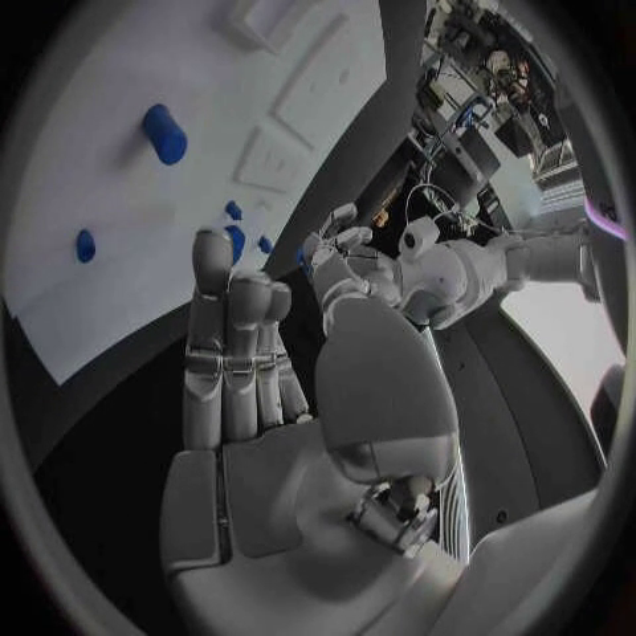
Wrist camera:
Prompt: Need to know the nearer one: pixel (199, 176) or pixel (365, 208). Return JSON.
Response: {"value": "pixel (199, 176)"}

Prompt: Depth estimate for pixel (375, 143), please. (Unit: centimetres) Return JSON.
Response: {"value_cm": 35.2}

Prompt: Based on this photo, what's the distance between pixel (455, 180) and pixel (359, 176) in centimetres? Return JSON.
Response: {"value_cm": 96.6}

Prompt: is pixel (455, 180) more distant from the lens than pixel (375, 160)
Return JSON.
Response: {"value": true}

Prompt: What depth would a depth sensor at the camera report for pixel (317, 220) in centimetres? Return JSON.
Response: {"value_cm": 46.0}

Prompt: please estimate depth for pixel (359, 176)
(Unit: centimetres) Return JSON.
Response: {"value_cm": 45.4}

